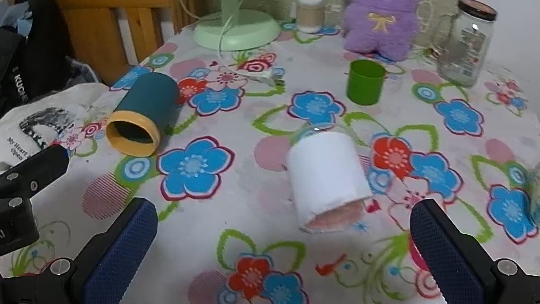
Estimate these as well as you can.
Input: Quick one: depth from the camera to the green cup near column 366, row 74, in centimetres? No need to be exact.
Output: 42 centimetres.
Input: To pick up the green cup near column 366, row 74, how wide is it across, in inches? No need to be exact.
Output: 2 inches.
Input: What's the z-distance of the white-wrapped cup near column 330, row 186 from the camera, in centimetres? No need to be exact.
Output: 23 centimetres.
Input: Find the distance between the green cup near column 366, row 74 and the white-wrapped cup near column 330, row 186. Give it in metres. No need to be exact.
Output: 0.23 metres.
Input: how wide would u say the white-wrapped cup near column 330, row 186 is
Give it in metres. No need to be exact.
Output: 0.06 metres.
